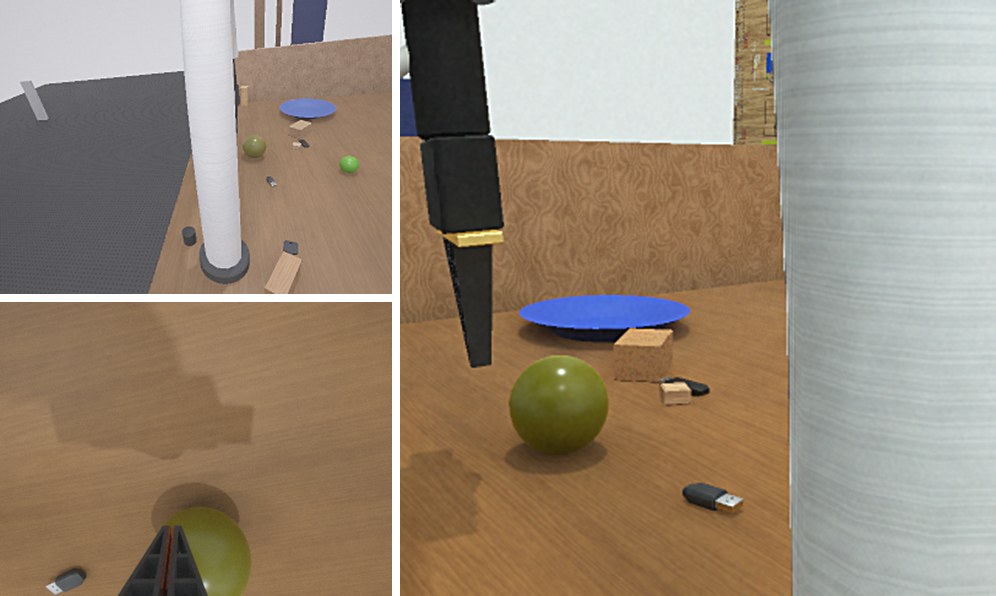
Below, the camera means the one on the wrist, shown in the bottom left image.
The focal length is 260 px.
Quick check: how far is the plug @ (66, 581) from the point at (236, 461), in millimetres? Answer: 175 millimetres.
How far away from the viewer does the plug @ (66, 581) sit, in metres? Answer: 0.218 metres.
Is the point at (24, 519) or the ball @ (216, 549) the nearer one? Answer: The ball @ (216, 549).
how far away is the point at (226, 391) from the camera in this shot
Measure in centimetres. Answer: 16.0 centimetres.
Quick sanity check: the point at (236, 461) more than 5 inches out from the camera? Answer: Yes.
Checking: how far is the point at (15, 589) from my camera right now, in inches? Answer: 9.4 inches.
